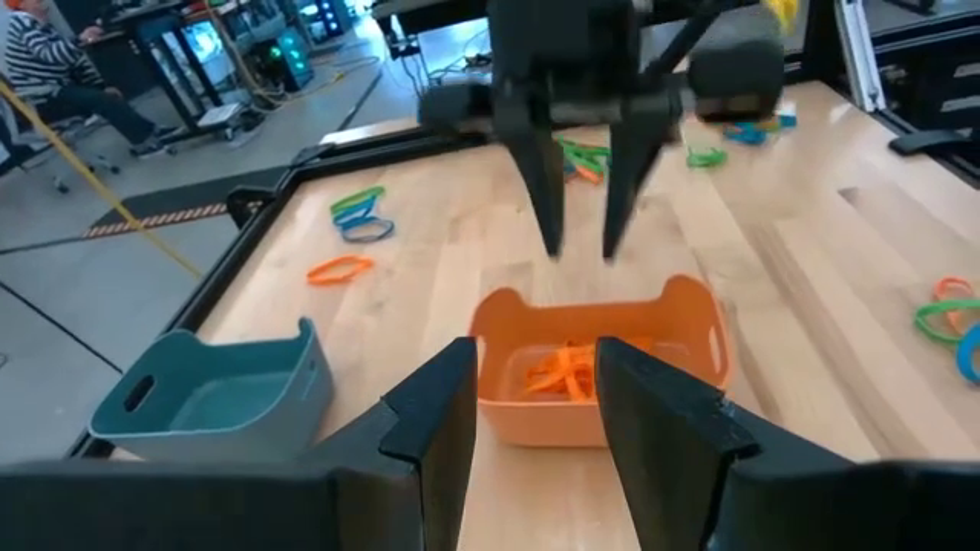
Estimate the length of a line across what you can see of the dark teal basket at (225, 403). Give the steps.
True size ≈ 16.5 cm
Opposite edges: (96, 408), (332, 386)
Size in the image = √((332 - 96)² + (408 - 386)²) = 237 px
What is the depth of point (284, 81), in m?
4.328
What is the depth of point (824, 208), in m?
0.427
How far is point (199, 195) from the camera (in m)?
3.145
